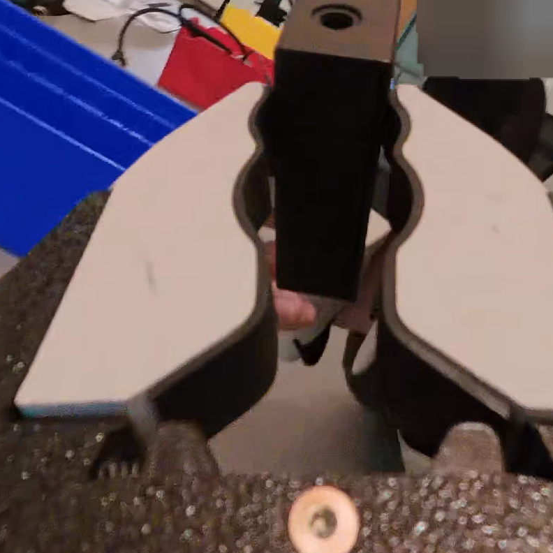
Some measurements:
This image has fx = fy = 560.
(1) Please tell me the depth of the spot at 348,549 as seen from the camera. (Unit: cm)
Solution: Around 5.5 cm.
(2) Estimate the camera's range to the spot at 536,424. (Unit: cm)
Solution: Around 6.5 cm.
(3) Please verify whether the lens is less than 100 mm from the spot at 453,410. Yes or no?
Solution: Yes.
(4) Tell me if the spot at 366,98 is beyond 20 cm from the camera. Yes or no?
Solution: No.
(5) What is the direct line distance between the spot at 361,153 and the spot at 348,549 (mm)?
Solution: Around 82 mm.
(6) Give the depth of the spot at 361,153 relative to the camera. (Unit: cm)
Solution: Around 12.0 cm.
